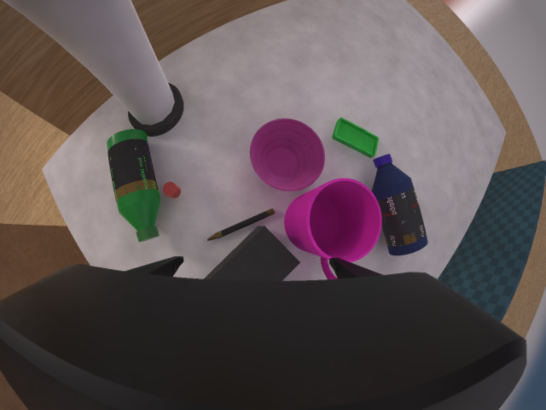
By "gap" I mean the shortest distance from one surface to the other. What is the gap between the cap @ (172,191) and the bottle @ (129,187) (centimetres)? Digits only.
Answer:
0.6
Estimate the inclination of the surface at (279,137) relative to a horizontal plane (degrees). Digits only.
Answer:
59
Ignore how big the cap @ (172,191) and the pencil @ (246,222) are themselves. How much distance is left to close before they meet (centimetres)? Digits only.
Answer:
7.3
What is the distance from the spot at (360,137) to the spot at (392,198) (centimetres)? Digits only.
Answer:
12.2
